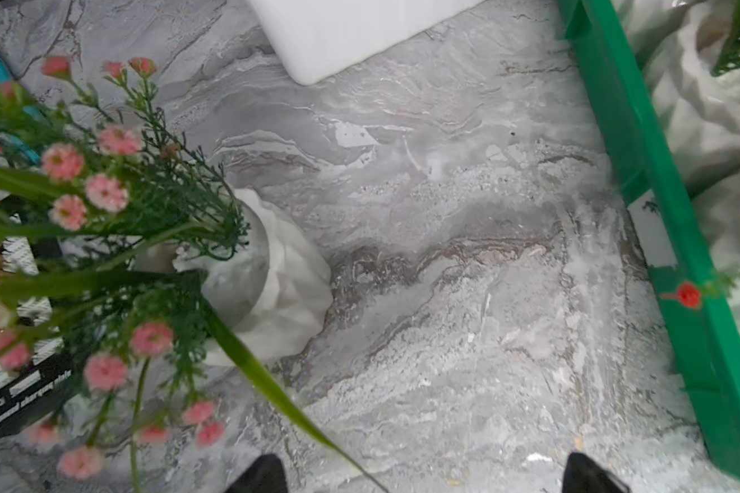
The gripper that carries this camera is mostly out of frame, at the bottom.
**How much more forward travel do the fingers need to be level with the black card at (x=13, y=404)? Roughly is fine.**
0.11 metres

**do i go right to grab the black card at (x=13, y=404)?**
no

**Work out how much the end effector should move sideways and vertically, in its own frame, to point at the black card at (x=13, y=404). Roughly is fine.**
0.26 metres left / 0.09 metres down

